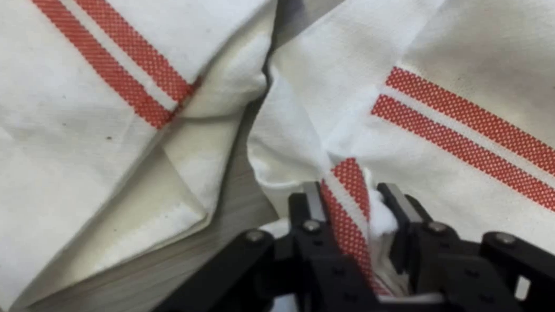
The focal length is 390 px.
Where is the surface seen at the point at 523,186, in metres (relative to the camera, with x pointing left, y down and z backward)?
(-0.102, 0.013, -0.160)

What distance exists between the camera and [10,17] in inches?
6.51

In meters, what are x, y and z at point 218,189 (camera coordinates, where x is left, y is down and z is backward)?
(0.028, 0.016, -0.180)

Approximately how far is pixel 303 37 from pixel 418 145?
6.6 cm

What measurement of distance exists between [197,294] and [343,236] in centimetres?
6.0

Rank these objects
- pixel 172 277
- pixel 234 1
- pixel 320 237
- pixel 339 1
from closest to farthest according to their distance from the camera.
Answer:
pixel 320 237 → pixel 234 1 → pixel 339 1 → pixel 172 277

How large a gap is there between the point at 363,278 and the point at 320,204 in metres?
0.052

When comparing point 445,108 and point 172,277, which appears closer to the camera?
point 445,108

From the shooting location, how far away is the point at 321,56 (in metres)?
0.164

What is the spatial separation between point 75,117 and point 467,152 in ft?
0.543

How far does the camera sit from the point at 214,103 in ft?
0.528

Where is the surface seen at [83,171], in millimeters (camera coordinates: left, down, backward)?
(85, 7, -170)

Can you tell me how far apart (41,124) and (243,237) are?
11.1 centimetres

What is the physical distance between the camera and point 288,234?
132 millimetres

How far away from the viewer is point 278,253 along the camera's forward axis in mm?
121

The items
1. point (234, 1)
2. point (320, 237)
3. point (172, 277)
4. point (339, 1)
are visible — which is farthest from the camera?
point (172, 277)

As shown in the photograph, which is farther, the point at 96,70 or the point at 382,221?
the point at 96,70

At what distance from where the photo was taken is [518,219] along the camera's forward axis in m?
0.160

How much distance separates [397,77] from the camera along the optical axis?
0.160m

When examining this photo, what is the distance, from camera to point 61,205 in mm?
173

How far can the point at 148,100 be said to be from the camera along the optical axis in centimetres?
15.7

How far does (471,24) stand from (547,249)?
0.097 m
